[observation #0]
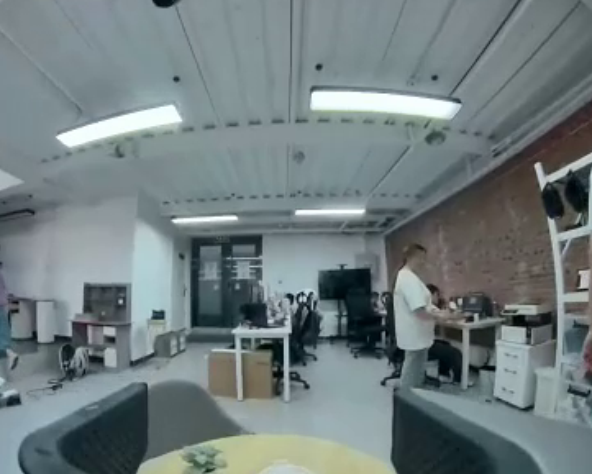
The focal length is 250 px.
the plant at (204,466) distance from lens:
34 cm
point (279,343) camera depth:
293 cm
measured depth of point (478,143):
272 cm
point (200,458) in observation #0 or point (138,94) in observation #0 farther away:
point (138,94) in observation #0
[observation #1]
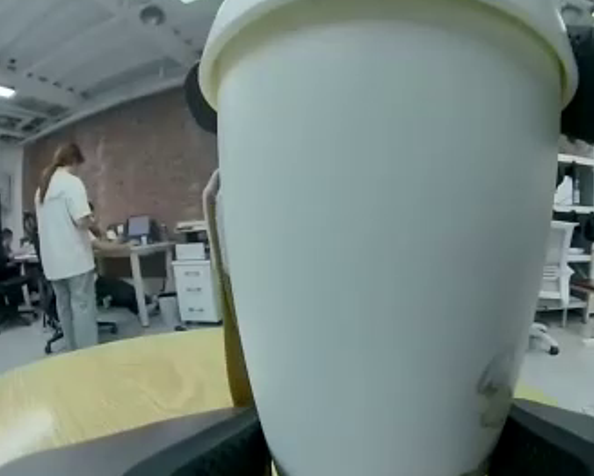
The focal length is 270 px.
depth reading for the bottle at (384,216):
9 cm
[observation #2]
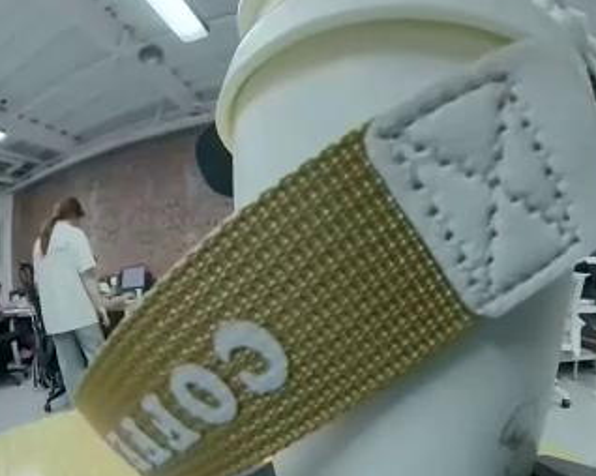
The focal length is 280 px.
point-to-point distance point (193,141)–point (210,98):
59 cm
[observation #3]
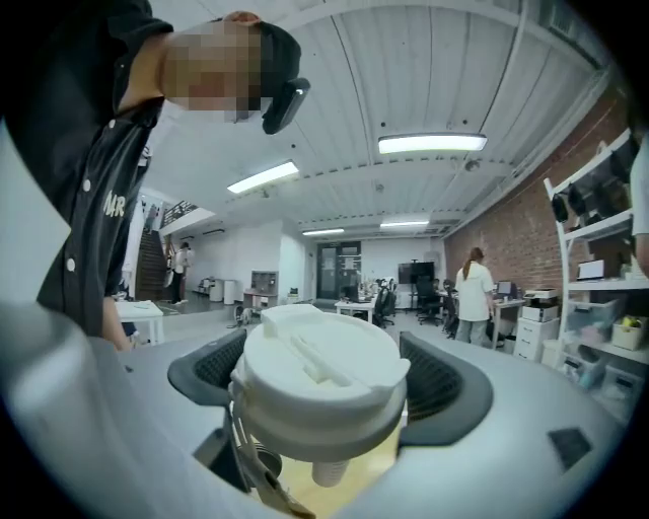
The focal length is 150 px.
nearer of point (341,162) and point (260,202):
point (341,162)
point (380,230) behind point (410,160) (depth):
267 cm
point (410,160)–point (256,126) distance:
224 cm
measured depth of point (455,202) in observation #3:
286 cm
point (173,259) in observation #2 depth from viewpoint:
321 cm
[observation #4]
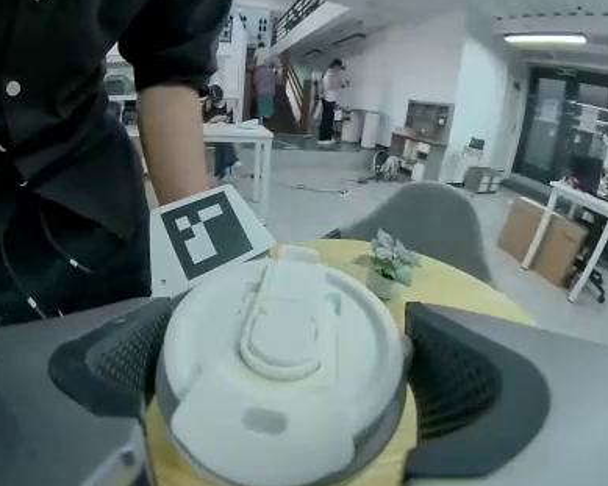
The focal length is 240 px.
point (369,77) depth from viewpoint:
420 cm
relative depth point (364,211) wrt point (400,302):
222 cm
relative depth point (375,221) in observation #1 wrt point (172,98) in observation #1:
-308 cm
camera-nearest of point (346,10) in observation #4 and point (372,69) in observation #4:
point (346,10) in observation #4
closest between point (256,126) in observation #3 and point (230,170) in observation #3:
point (256,126) in observation #3
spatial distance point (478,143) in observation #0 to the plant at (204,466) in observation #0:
377 cm
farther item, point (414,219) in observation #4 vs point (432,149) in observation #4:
point (432,149) in observation #4
